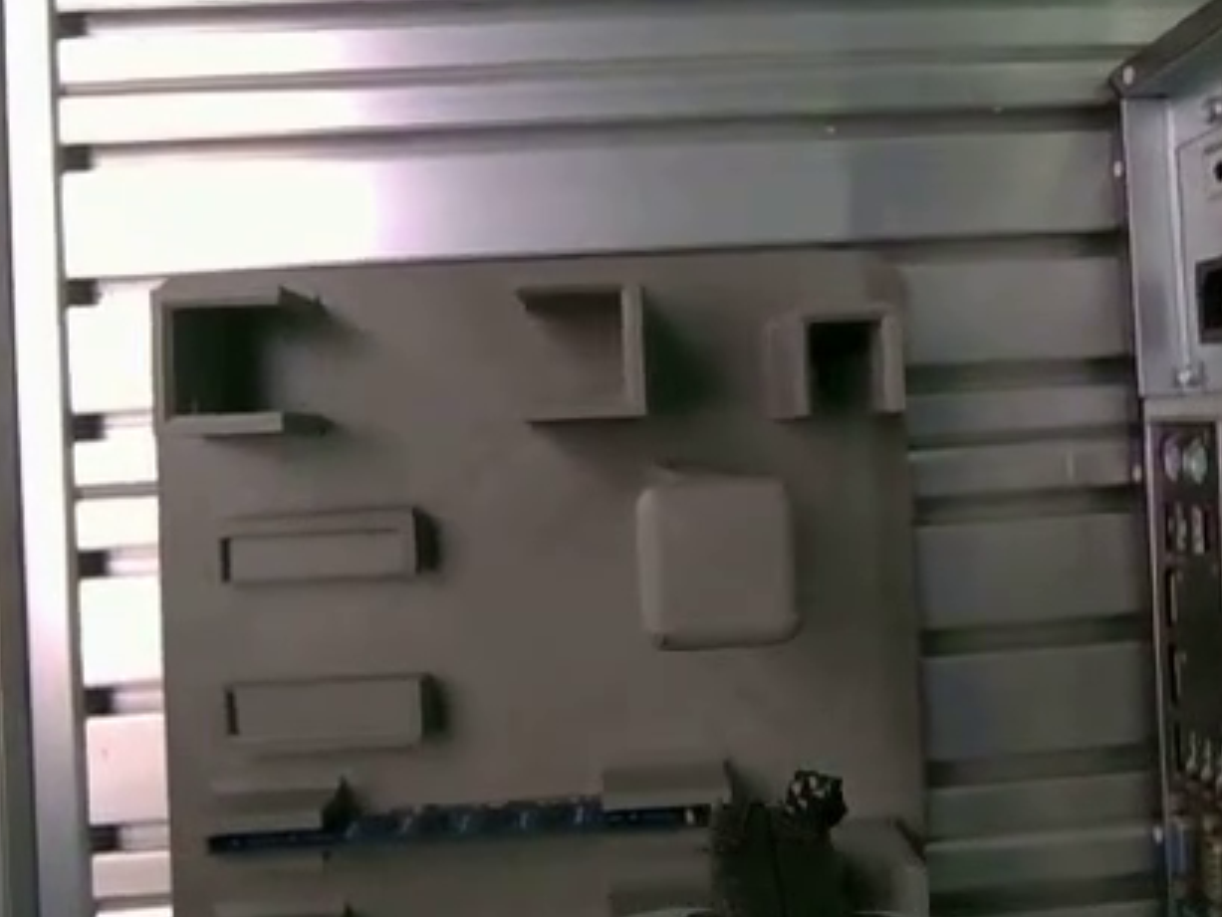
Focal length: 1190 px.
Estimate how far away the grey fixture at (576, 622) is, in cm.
34.5
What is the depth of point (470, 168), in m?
0.35
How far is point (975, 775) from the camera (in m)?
0.36
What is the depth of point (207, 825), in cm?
31.3
